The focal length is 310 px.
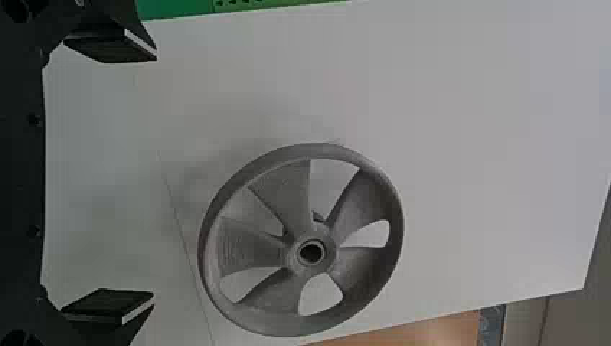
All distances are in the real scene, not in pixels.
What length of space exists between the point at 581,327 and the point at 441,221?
71.21 inches

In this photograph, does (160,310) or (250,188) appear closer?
(250,188)

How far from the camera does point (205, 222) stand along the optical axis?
0.370m

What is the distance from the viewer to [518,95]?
0.502m

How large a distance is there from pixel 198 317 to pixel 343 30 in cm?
54.0

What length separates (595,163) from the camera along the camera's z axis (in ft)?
1.861

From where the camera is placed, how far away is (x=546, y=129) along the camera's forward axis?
0.529 metres

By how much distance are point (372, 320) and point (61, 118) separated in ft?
2.074

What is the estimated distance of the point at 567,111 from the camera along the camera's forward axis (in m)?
0.523

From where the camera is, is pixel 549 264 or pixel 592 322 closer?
pixel 549 264

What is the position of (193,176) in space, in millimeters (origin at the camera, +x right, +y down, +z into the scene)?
(-169, 2, 475)

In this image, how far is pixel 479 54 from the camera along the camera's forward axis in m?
0.470

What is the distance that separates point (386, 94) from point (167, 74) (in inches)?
12.44

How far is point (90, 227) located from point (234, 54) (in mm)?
347

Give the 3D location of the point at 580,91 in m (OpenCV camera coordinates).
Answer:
(0.459, -0.140, 0.514)

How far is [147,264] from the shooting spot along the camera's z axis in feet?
1.687

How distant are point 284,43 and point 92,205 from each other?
14.73 inches

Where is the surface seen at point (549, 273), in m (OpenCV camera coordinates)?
(0.513, 0.205, 0.645)

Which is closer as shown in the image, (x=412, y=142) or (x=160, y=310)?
(x=412, y=142)

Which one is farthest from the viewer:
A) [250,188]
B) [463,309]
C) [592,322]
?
[592,322]

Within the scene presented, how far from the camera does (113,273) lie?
0.511 m

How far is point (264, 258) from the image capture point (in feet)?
1.350

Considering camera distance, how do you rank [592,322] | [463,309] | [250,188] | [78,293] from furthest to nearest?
[592,322], [463,309], [78,293], [250,188]
